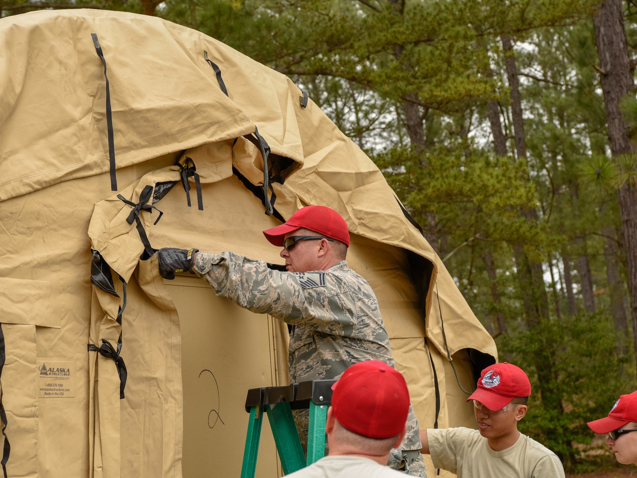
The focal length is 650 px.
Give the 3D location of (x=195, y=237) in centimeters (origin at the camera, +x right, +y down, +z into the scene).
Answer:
(-65, -1, 347)

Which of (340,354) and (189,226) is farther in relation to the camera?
(189,226)

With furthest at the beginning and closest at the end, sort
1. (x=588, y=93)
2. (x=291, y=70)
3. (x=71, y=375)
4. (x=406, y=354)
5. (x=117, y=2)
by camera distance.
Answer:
(x=588, y=93)
(x=291, y=70)
(x=117, y=2)
(x=406, y=354)
(x=71, y=375)

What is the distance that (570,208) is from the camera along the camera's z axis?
17378 mm

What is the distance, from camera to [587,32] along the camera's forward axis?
13541 mm

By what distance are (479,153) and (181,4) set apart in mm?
11052

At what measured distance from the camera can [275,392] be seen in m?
2.78

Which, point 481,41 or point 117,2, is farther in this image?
point 481,41

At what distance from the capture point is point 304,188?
13.7 feet

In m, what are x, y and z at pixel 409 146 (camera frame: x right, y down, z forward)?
(1.46, -1.49, 10.44)

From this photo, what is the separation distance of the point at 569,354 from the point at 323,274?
919cm

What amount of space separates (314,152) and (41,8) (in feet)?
15.5

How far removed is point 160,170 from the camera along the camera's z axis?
3.33 m

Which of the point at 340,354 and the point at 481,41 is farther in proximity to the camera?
the point at 481,41

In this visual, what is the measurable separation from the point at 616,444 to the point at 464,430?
2.68ft

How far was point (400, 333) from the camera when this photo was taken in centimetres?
465

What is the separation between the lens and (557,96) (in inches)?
724

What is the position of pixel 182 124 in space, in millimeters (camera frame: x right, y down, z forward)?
(-694, -587, 3343)

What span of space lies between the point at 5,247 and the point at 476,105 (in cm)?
1466

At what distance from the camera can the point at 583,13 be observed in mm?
9599

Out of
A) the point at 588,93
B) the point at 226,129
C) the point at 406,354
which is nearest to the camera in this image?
the point at 226,129

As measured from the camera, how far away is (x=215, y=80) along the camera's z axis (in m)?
3.85

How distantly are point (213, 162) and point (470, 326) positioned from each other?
2497 millimetres
